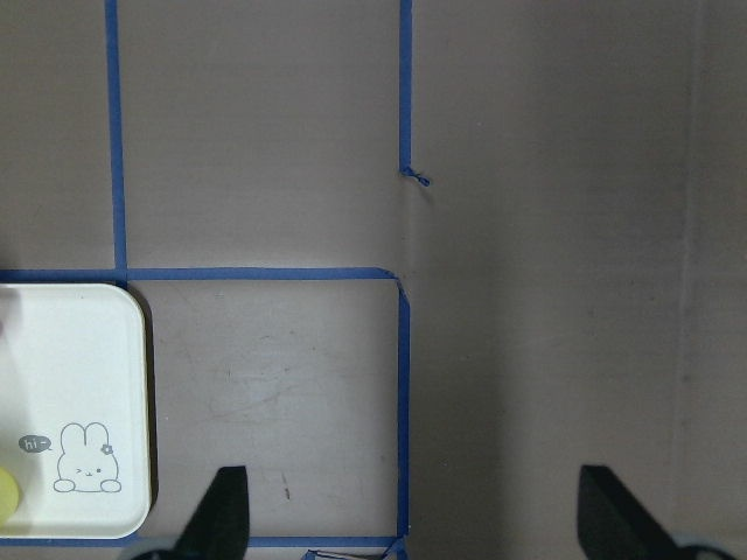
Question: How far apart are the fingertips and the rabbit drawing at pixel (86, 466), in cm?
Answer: Looks like 42.5 centimeters.

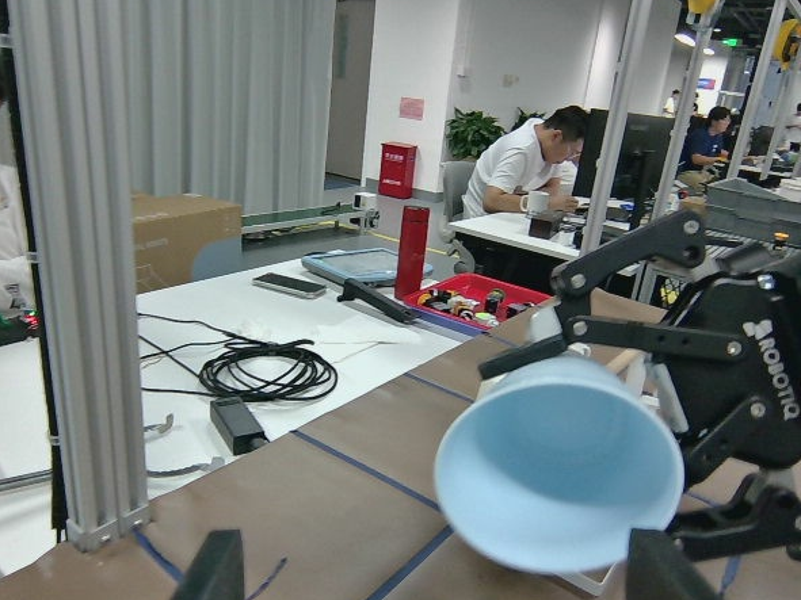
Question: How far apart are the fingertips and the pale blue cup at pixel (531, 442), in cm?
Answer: Looks like 15.3 centimeters.

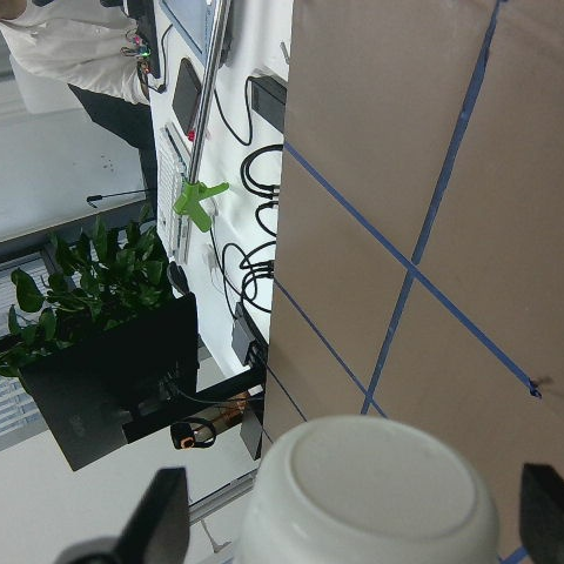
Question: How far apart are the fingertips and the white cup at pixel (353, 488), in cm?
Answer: Looks like 3.8 centimeters.

